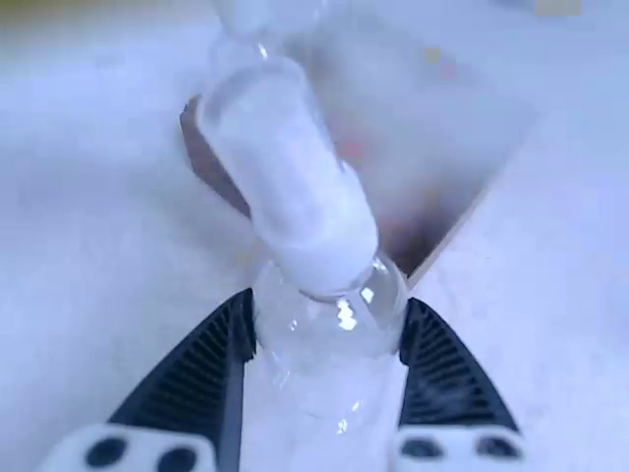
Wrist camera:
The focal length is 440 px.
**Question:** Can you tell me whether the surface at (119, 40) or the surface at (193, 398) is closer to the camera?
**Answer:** The surface at (193, 398).

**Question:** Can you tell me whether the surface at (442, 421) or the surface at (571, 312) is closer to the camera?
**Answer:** The surface at (442, 421).

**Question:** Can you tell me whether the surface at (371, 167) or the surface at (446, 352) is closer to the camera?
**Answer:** The surface at (446, 352).

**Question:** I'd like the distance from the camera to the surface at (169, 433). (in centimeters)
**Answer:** 8.3cm.

